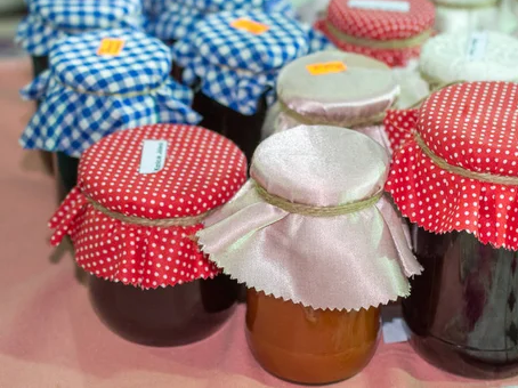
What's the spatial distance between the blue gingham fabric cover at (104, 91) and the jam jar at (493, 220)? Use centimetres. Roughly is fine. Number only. 27
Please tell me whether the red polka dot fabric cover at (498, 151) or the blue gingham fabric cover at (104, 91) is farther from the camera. blue gingham fabric cover
